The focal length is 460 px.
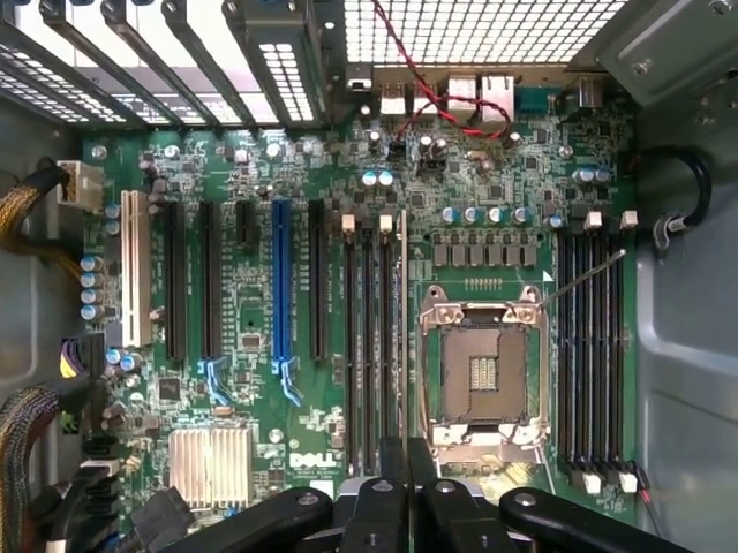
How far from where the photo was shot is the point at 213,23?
0.520ft

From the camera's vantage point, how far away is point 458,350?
10.36 inches

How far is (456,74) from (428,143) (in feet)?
0.123

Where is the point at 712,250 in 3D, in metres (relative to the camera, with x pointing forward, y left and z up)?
(0.214, -0.164, 0.015)

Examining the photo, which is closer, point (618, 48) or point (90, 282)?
point (618, 48)

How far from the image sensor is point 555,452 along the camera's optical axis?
0.874 ft

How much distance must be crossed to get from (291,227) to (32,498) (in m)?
0.199

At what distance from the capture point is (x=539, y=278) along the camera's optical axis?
26.5cm

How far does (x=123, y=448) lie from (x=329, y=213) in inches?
7.15

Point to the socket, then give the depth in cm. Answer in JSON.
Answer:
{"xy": [479, 369], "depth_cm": 26.4}

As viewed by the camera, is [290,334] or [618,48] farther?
[290,334]

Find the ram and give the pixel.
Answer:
[404, 334]

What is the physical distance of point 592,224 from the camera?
0.245 meters

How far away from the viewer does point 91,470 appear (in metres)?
0.250

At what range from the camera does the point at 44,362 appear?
0.236 meters

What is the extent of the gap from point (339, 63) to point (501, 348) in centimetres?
17.8

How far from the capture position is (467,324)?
26.3 cm

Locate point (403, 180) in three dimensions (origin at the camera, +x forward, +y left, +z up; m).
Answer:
(0.264, -0.020, 0.059)

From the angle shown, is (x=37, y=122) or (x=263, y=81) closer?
(x=263, y=81)
